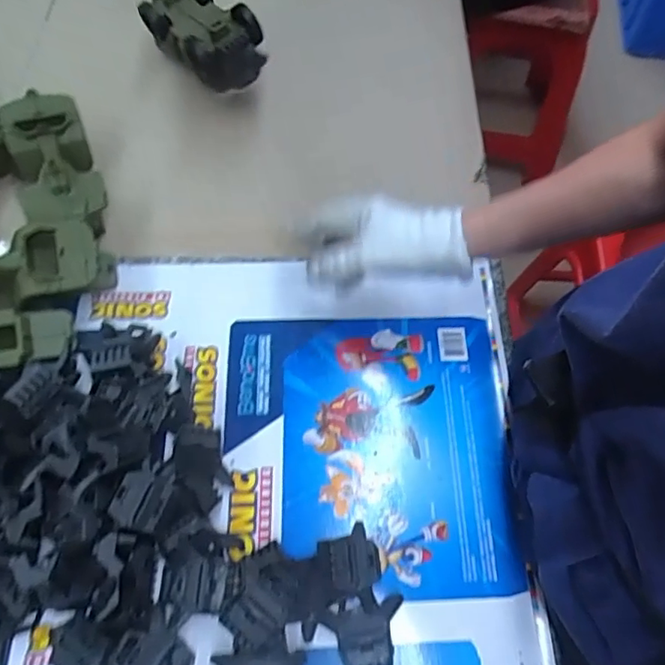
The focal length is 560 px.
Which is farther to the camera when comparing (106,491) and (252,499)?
(252,499)

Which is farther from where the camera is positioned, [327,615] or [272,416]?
[272,416]

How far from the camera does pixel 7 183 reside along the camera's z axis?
624 mm

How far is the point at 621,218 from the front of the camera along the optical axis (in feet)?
1.34

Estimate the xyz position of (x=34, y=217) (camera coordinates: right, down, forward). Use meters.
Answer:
(-0.280, -0.109, 0.536)

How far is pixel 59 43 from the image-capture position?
86.2 centimetres

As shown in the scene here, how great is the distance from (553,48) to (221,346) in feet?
3.46

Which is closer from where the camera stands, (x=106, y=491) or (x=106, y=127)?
(x=106, y=491)

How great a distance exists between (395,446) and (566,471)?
18.2 centimetres

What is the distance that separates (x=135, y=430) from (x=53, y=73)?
748mm

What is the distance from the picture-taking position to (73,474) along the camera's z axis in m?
0.43

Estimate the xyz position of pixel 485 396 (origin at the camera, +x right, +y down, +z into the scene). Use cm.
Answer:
(14.7, 6.2, 53.1)

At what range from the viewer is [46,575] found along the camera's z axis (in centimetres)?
40.3

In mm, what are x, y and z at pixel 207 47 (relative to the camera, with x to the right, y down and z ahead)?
(-131, -300, 587)

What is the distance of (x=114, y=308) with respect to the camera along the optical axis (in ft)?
1.88

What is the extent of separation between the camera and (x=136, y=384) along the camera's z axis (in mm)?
491

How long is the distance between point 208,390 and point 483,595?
0.982 feet

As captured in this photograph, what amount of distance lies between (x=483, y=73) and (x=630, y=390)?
145.8 centimetres

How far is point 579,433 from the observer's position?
334mm

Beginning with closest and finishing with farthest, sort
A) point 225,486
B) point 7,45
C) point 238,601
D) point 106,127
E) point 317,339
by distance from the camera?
point 238,601
point 225,486
point 317,339
point 7,45
point 106,127

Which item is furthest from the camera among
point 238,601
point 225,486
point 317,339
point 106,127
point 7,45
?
point 106,127

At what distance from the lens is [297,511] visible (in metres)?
0.49

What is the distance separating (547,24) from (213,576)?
1139 millimetres
